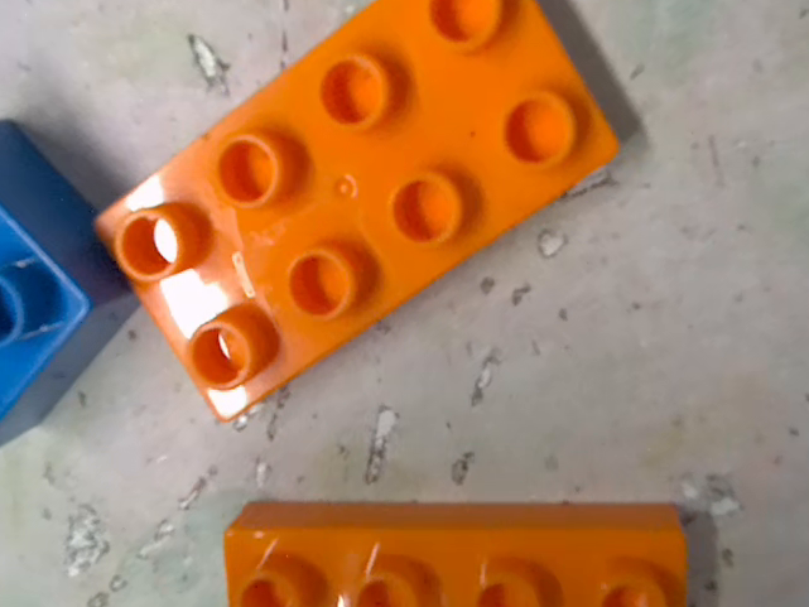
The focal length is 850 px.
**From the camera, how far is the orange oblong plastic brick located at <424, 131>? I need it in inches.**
The camera is 4.2 in from the orange oblong plastic brick located at <424, 131>.

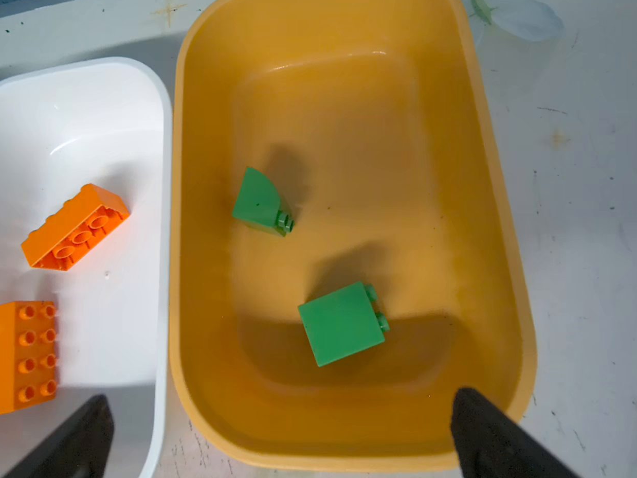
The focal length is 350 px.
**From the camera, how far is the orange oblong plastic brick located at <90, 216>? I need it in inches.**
The camera is 9.6 in from the orange oblong plastic brick located at <90, 216>.

